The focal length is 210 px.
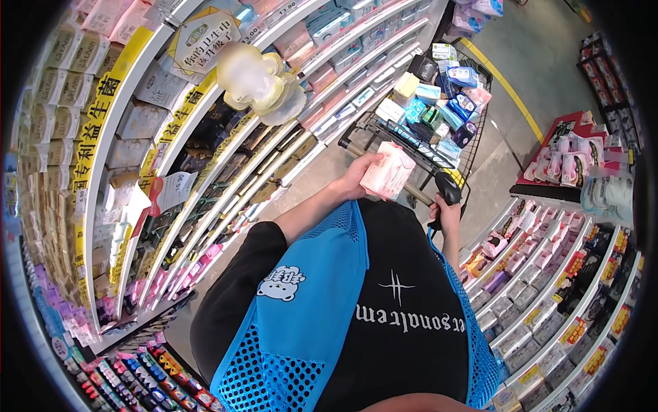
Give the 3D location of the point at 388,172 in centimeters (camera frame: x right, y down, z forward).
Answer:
(11.7, -6.0, 39.1)

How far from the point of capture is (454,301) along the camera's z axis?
0.752 ft

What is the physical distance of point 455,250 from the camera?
18.60 inches

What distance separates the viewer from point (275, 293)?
7.84 inches

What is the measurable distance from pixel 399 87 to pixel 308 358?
30.71 inches

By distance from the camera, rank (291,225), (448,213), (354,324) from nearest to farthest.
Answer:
(354,324)
(291,225)
(448,213)

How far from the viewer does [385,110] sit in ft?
2.150

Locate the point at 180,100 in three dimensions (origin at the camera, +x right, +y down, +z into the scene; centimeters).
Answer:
(-32.9, -23.1, 34.9)

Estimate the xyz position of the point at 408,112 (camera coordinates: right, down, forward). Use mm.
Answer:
(322, -363, 744)

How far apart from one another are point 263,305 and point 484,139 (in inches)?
76.99

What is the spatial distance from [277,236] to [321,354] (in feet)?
0.840

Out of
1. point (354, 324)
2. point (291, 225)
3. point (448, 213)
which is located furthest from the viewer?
point (448, 213)

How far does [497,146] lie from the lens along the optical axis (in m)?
1.279

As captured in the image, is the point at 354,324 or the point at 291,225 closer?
the point at 354,324

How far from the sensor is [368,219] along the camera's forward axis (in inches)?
15.42

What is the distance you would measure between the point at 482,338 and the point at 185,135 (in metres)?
0.724

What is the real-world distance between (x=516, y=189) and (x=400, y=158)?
1.648m

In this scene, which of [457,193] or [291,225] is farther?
[457,193]

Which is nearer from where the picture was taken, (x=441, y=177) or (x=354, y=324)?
(x=354, y=324)

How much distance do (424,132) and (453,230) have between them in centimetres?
37.5

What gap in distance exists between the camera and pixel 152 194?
45.3cm

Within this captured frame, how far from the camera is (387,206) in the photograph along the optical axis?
0.454 m

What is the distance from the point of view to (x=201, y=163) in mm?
580
